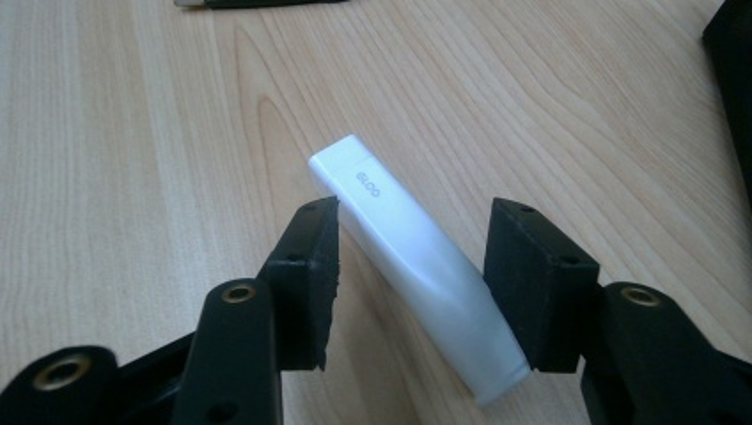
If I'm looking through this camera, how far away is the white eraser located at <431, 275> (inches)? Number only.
4.2
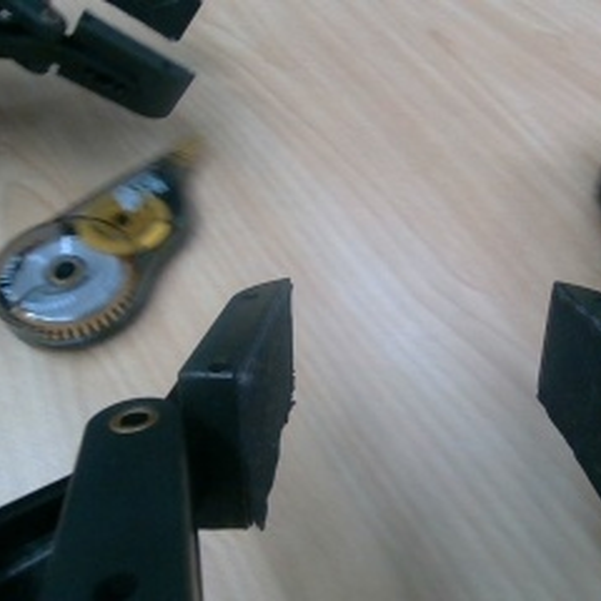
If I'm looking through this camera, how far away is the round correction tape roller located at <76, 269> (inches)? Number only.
6.9
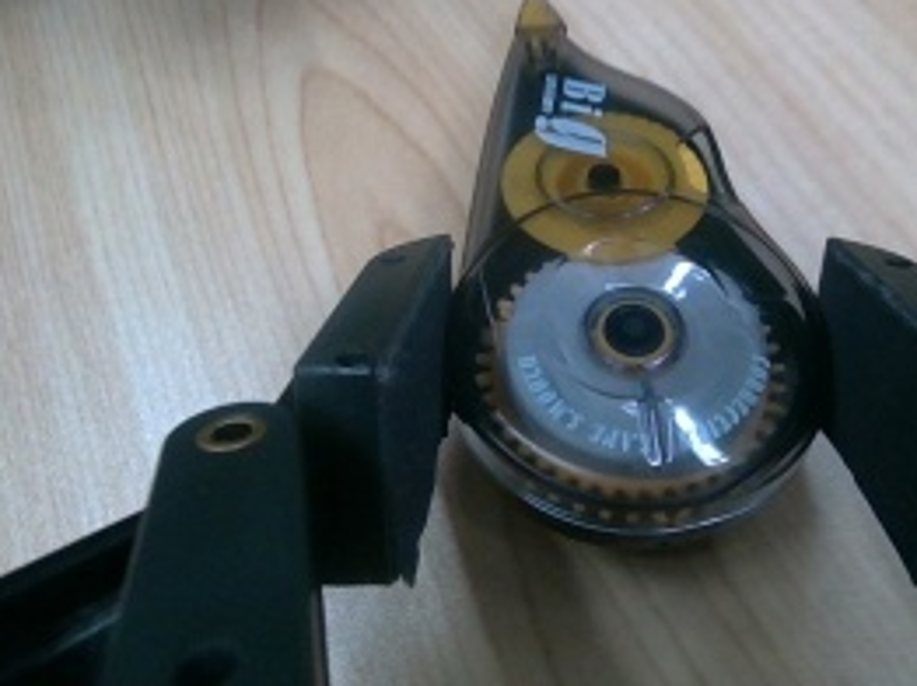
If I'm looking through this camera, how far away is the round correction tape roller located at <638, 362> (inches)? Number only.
3.3
